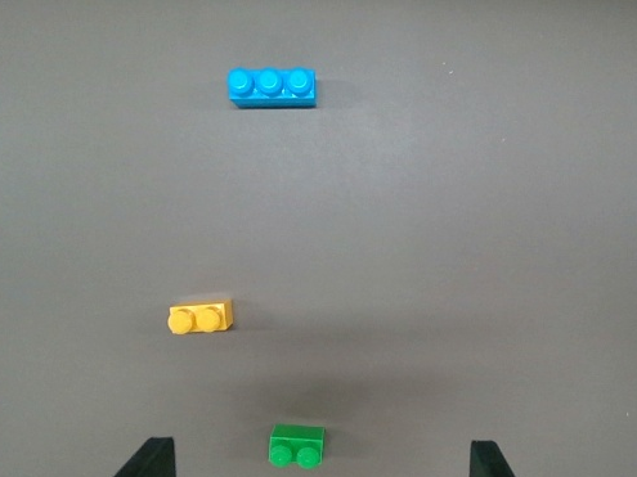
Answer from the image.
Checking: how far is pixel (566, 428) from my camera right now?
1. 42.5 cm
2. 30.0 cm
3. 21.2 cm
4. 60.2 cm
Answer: 4
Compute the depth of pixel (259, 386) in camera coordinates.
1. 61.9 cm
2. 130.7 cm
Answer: 1
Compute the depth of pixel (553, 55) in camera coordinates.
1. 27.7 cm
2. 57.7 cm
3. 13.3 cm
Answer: 2
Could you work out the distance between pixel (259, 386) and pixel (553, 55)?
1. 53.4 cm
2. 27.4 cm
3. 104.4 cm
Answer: 1
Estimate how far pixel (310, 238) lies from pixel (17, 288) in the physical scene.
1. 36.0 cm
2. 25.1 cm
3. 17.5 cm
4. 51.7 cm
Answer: 1
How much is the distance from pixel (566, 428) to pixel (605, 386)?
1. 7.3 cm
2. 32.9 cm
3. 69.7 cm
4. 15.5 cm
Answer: 1
